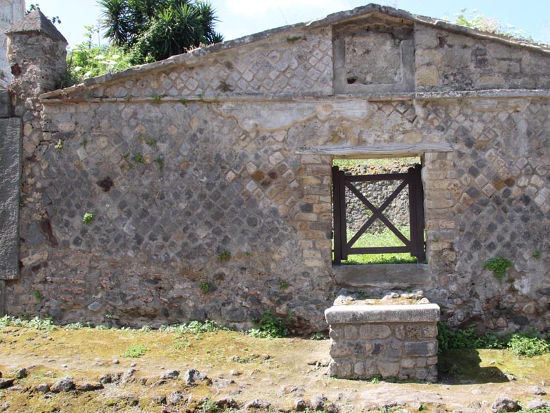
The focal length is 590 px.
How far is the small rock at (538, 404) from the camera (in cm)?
536.7
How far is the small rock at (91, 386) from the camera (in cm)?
546.5
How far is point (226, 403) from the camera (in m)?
5.33
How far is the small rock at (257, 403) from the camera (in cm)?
532.8
